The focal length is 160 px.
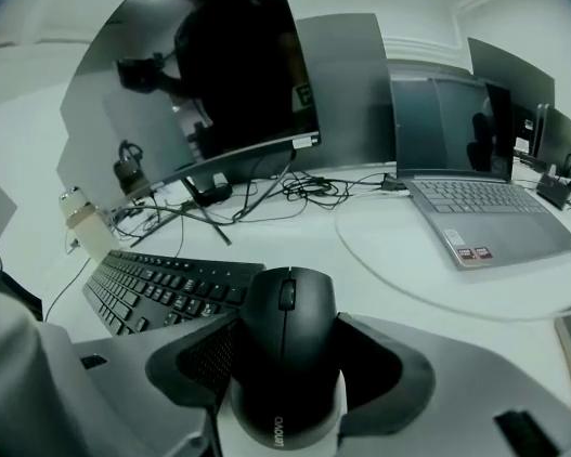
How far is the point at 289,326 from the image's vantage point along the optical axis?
0.289 ft

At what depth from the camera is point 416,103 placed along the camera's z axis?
0.226m

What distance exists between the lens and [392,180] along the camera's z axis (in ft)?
0.877

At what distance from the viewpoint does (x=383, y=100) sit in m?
0.298

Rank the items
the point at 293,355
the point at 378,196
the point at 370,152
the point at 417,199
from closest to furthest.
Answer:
1. the point at 293,355
2. the point at 417,199
3. the point at 378,196
4. the point at 370,152

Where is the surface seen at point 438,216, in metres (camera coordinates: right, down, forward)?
(0.217, -0.019, 0.183)

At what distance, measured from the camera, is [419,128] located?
0.822 feet

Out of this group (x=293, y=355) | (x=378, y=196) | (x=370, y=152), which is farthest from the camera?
(x=370, y=152)

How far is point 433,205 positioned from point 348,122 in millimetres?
284

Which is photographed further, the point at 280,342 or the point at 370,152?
the point at 370,152

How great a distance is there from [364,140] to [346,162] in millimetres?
78

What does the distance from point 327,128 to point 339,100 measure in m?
0.076

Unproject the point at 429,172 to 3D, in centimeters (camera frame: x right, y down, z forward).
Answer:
(31.8, -12.6, 28.4)

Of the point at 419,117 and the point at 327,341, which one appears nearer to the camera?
the point at 327,341

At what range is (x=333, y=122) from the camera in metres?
0.366

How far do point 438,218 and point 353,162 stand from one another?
0.288 m

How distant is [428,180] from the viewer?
265 millimetres

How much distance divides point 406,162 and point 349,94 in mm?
208

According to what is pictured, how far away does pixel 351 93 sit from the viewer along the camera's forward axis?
31.0 cm

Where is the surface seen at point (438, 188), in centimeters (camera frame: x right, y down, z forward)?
(28.0, -7.5, 23.2)

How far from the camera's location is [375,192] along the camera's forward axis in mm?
281

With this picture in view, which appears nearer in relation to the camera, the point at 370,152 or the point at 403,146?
the point at 403,146

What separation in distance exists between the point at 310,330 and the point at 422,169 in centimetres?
40.4
